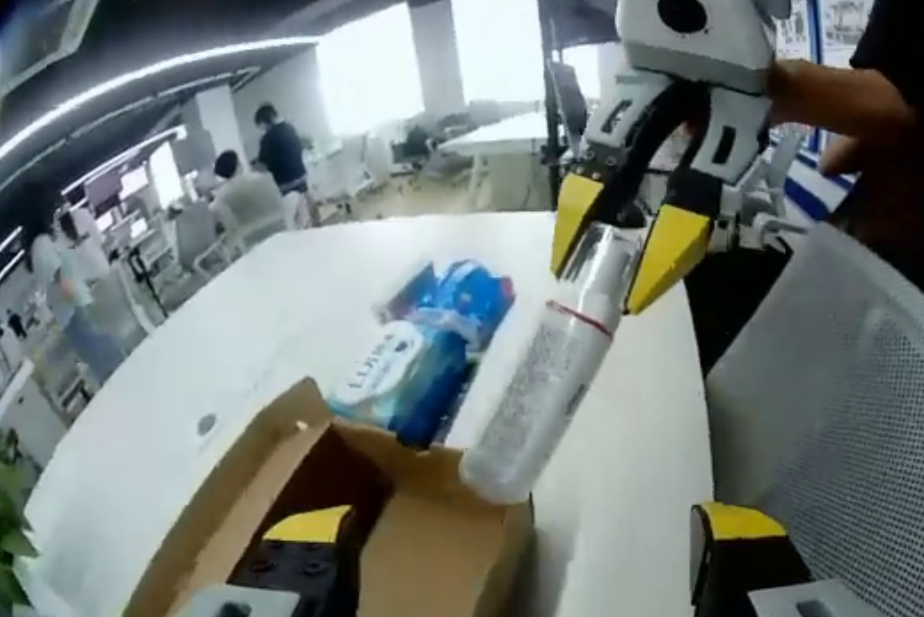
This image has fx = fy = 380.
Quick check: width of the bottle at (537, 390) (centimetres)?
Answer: 2.7
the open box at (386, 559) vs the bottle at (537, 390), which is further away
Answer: open box
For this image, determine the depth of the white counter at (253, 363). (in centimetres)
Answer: 47.5
